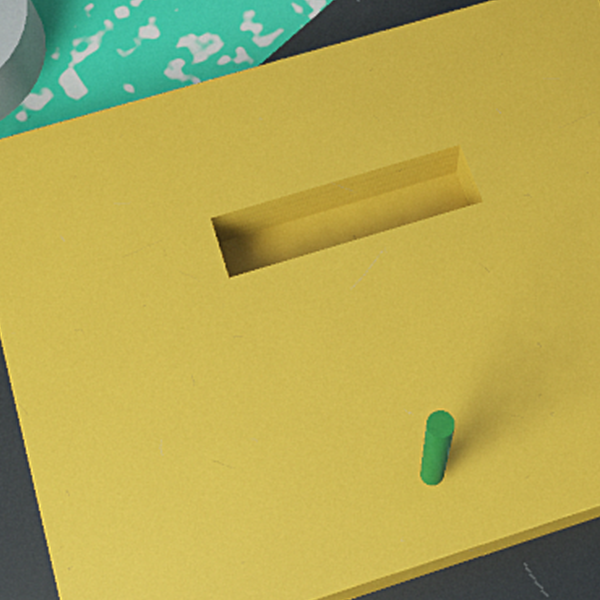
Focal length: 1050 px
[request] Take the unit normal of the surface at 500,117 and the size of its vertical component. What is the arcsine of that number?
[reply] 90 deg
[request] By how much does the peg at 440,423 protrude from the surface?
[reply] 4.6 centimeters
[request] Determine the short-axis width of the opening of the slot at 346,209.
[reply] 2.0 centimeters
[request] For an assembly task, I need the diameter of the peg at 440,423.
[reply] 0.6 centimeters
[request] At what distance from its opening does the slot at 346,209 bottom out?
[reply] 1.6 centimeters
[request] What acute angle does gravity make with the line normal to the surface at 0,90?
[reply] 90 deg
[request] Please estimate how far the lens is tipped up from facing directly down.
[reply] 24 deg
